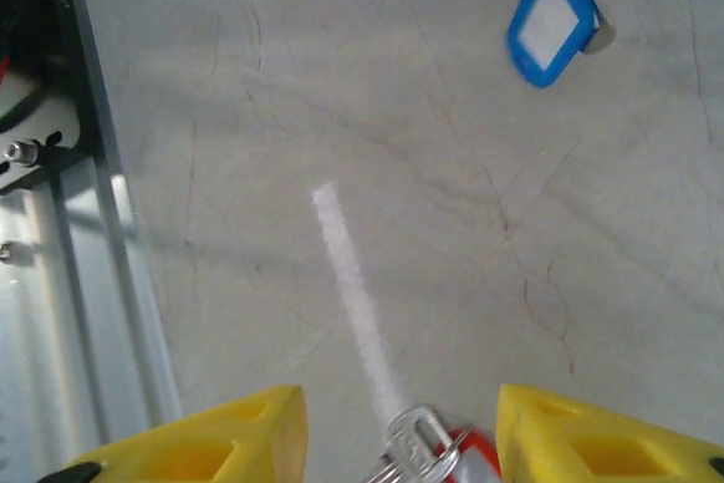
Suppose wrapping paper unrolled sideways across the frame reached the blue key at (551, 31) first and the red key at (429, 458) second. Which edge, left or right, did it start at? -> Right
If the blue key at (551, 31) and the red key at (429, 458) got mixed up and traded places, where would the blue key at (551, 31) sit relative to the red key at (429, 458) afterward, left or right? -> Left
